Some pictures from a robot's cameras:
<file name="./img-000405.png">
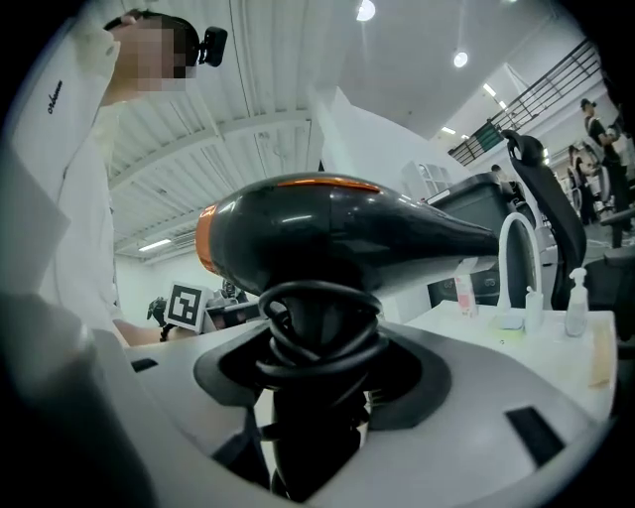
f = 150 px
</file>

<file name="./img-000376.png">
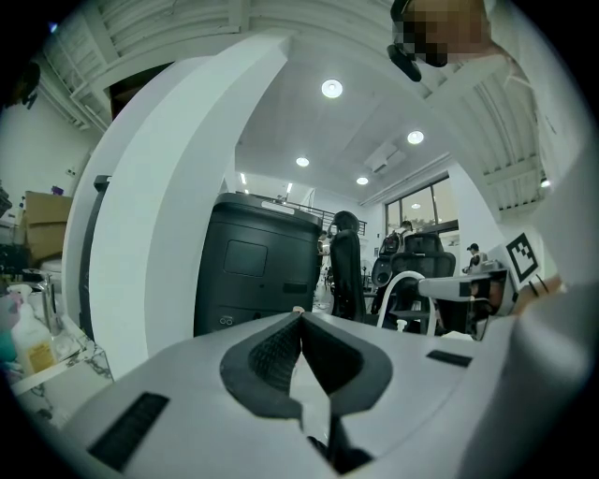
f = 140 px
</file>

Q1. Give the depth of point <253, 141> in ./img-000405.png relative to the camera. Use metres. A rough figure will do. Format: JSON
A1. {"result_m": 1.7}

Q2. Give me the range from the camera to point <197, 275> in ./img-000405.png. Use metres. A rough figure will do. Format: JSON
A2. {"result_m": 3.7}

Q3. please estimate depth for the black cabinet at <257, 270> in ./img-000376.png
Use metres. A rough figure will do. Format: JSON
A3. {"result_m": 0.5}

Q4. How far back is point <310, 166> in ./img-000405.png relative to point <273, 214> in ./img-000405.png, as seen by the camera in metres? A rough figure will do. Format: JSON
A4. {"result_m": 2.1}

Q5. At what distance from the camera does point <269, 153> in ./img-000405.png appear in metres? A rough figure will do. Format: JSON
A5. {"result_m": 2.0}

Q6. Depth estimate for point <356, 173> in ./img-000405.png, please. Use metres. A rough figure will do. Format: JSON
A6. {"result_m": 0.8}

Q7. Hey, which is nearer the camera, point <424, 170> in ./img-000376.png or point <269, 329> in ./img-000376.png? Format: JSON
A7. {"result": "point <269, 329> in ./img-000376.png"}

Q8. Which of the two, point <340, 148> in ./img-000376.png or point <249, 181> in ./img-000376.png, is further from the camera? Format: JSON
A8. {"result": "point <249, 181> in ./img-000376.png"}

